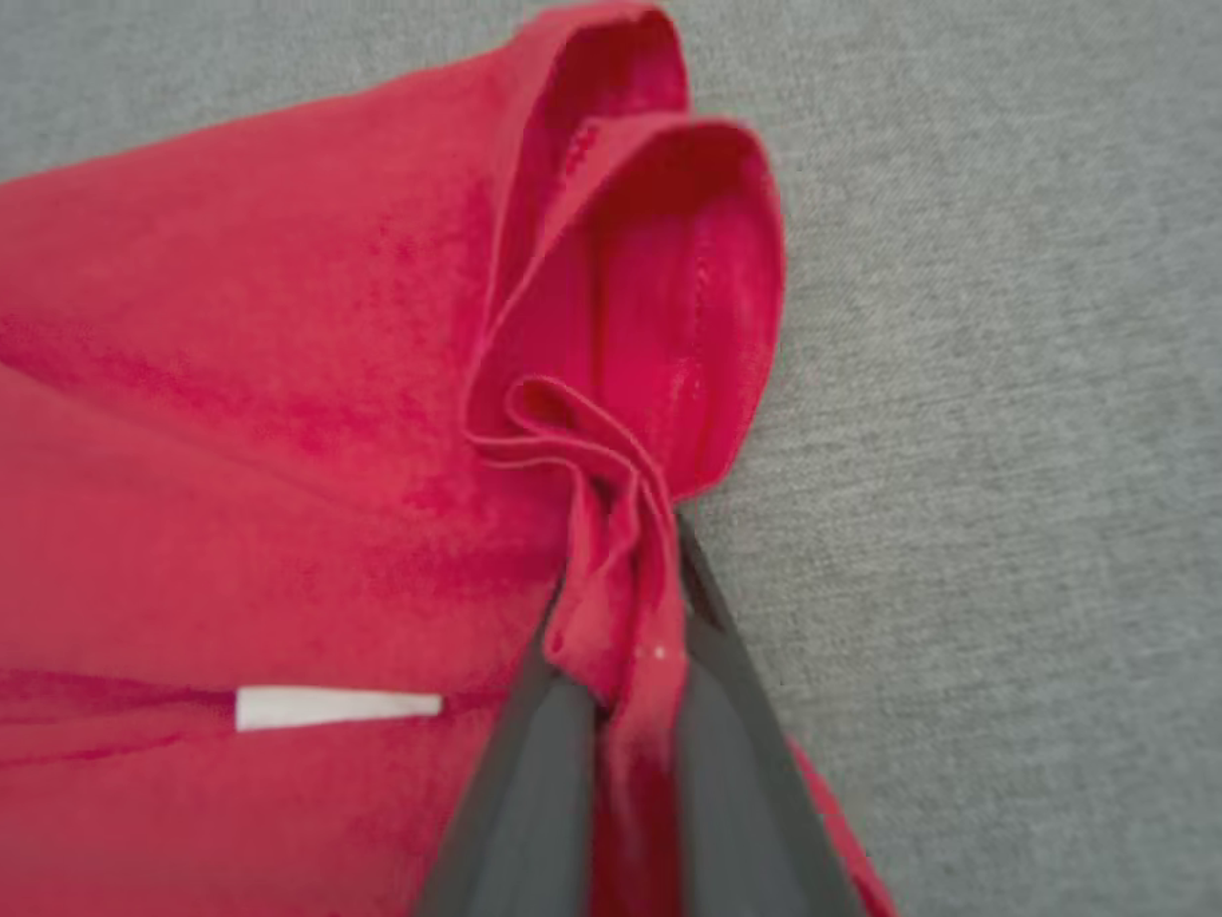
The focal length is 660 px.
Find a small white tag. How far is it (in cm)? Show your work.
Pixel: (335, 706)
Opposite edges: (235, 710), (435, 694)
Size in pixels = √((435 − 235)² + (710 − 694)²) = 201 px
Actual size ≈ 2.8 cm
Depth = focal length × actual size ÷ size in pixels = 660 × 2.8 ÷ 201 = 9.2 cm
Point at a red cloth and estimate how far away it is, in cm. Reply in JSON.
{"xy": [154, 469], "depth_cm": 9.5}
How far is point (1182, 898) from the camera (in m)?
0.08
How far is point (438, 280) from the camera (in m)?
0.10
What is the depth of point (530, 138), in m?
0.10
